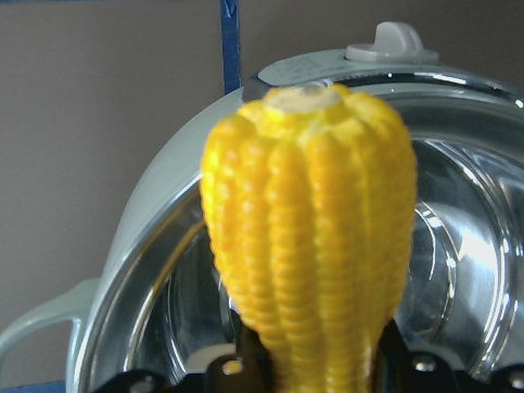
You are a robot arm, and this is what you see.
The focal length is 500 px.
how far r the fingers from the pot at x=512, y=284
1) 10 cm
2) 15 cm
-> 2
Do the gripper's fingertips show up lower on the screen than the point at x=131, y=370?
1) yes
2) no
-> 2
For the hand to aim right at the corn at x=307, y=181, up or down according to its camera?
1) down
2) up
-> 2
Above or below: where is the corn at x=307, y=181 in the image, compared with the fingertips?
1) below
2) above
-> 2
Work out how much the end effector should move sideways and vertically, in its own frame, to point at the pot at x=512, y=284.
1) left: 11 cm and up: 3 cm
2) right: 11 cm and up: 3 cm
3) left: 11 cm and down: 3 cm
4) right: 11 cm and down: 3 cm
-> 4
